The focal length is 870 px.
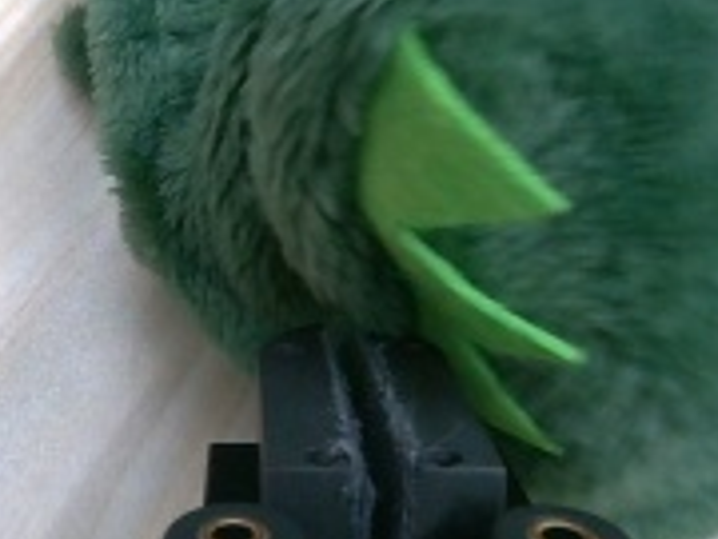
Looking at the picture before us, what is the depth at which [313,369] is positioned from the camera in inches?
3.63

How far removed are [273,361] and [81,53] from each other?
0.347 ft

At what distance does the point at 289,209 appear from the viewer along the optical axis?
3.46 inches

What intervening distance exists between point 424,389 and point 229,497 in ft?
0.074

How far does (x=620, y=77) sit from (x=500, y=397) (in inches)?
1.41

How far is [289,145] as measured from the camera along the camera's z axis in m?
0.090

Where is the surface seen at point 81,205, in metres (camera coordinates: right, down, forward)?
(-0.050, -0.012, 0.154)

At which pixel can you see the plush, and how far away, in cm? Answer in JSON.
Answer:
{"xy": [660, 105], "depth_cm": 9.7}

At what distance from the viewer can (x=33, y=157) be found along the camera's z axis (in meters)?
0.157

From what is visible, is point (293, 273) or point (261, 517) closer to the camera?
point (261, 517)

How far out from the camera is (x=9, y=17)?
174 millimetres

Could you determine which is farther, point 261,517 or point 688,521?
point 688,521

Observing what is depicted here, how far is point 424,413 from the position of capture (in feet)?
0.274

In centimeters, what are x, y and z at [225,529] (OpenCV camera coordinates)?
(-1.1, 2.2, 7.1)

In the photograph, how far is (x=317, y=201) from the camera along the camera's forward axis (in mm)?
87

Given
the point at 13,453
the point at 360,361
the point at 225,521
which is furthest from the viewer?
the point at 13,453

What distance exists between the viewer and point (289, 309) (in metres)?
0.103

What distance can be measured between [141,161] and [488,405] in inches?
1.99
